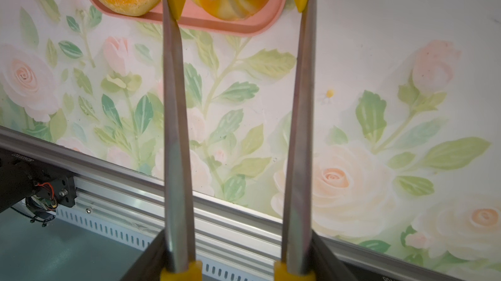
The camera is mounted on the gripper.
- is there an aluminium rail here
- yes
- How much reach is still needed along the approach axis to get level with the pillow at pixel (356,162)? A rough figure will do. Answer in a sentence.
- I'd need a view that shows the pillow, and this one doesn't.
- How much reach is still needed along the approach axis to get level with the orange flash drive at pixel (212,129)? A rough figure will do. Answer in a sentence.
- I can't tell, because I don't see any orange flash drive.
